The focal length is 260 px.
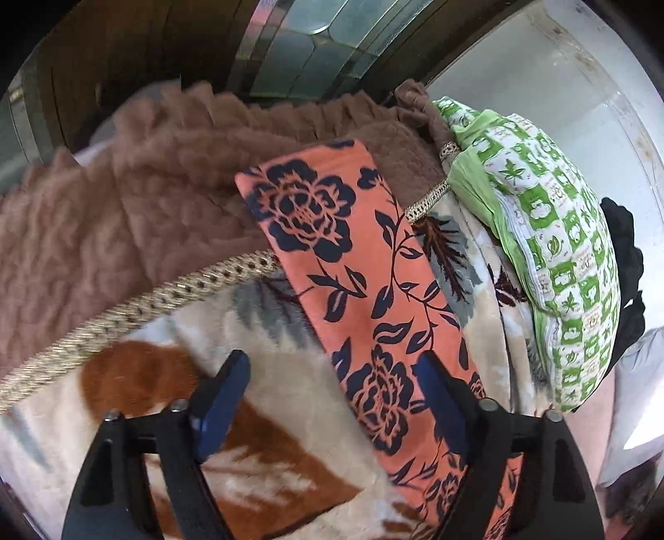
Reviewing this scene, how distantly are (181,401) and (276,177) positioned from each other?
13.0cm

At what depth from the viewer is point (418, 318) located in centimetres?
17.2

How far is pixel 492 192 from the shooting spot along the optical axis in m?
0.23

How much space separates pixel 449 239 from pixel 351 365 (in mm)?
180

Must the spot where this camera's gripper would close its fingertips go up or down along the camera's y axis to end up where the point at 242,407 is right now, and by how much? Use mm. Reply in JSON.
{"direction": "down", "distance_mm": 23}

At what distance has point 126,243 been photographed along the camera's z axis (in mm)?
96

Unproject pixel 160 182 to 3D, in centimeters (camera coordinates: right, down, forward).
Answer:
(-9.3, -5.6, 10.9)

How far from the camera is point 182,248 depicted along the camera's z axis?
0.11 m

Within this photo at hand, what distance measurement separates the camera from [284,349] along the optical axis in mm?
128

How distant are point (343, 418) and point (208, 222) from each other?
13.4cm

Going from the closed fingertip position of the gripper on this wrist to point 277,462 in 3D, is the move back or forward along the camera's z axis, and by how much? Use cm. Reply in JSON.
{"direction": "back", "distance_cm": 2.4}

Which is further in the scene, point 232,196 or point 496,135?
point 496,135

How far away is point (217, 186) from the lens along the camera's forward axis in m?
0.13

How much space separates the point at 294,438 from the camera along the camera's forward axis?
116mm

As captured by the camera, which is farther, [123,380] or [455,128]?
[455,128]

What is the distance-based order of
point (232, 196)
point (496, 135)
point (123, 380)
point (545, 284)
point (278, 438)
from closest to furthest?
1. point (123, 380)
2. point (278, 438)
3. point (232, 196)
4. point (496, 135)
5. point (545, 284)

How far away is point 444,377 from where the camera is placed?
8.6cm

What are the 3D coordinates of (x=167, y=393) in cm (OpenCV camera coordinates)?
(-7.3, 4.8, 9.0)

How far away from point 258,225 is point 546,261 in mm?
311

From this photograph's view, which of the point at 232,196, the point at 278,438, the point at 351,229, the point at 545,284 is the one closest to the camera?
the point at 278,438

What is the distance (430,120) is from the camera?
10.70 inches

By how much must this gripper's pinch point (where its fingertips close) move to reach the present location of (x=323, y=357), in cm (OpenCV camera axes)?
(-0.4, 0.5, 1.0)

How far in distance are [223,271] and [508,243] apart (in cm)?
30.4

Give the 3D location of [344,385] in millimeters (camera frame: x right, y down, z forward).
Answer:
(8, 56, 137)

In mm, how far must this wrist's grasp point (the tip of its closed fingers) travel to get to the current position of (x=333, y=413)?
38

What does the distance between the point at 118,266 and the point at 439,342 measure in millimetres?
210

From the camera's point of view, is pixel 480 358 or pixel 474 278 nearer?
pixel 480 358
